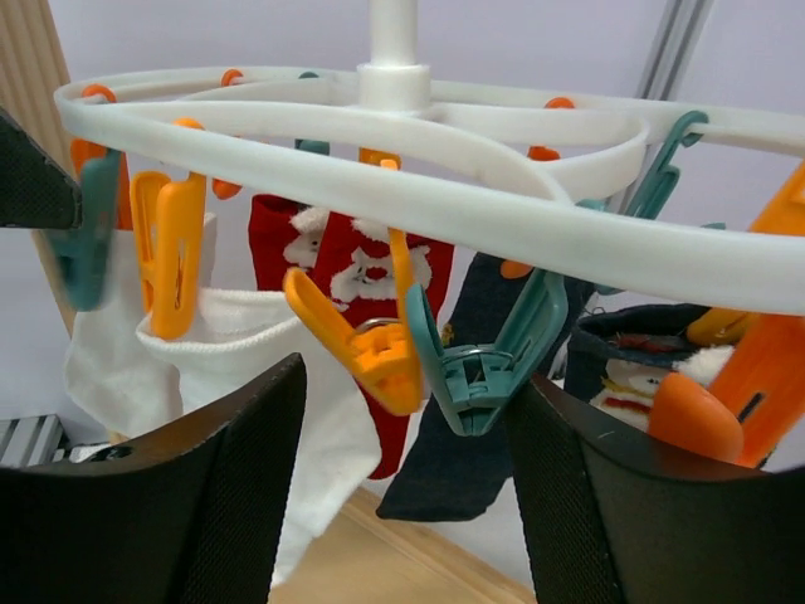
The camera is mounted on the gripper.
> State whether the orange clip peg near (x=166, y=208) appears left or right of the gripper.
left
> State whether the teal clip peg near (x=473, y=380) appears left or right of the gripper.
right
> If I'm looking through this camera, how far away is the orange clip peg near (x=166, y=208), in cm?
14.7
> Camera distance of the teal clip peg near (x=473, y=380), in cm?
11.8
